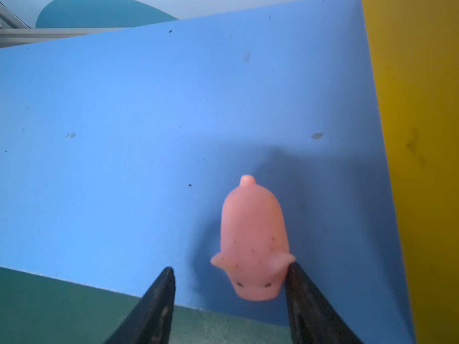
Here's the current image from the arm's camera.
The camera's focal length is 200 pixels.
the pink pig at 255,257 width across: 3.0 cm.
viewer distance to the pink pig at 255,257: 8.0 cm.
